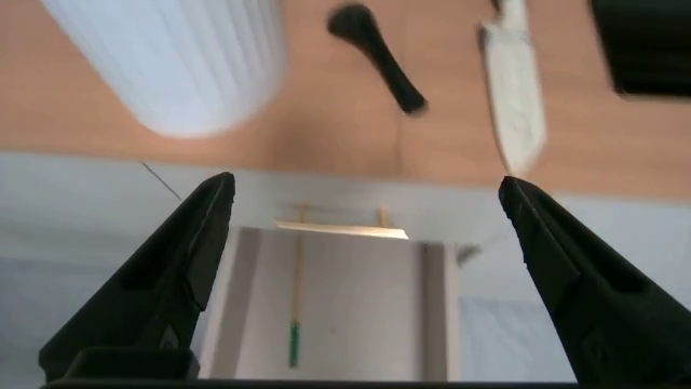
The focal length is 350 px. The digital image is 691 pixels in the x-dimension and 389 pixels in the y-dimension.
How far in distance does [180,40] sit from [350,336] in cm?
54.9

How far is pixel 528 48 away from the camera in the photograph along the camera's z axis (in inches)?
15.00

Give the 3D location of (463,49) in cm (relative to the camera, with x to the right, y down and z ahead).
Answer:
(13.1, -15.8, 38.6)

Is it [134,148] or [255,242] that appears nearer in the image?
[134,148]

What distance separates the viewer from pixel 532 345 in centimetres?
96.6

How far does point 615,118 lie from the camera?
0.35 m

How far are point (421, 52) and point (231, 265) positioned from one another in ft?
1.30

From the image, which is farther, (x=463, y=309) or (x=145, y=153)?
(x=463, y=309)

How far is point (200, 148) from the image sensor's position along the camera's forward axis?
32.1cm

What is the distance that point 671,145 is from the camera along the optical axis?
338 millimetres

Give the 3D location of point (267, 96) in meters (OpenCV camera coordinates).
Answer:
(-0.069, -0.087, 0.316)

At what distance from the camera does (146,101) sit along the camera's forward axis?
0.919ft

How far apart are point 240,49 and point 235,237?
354 mm

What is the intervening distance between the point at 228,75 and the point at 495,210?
1.065 ft

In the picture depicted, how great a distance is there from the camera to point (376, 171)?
0.32 meters

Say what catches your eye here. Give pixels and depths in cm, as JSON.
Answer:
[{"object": "knife", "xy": [516, 88], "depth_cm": 34.7}]

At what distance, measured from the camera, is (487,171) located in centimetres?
32.1

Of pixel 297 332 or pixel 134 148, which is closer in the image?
pixel 134 148
